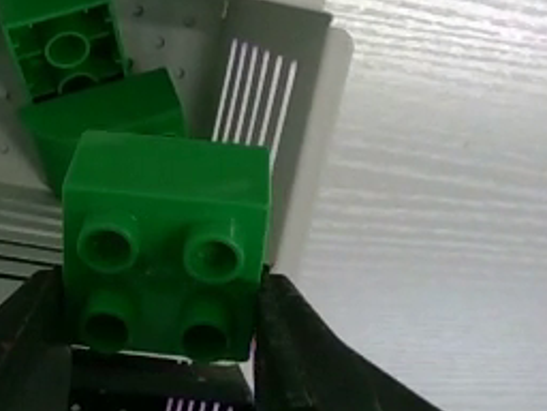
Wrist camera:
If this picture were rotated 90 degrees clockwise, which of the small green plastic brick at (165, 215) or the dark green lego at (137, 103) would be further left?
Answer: the small green plastic brick
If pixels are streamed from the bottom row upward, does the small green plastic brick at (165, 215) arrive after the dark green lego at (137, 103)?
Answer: no
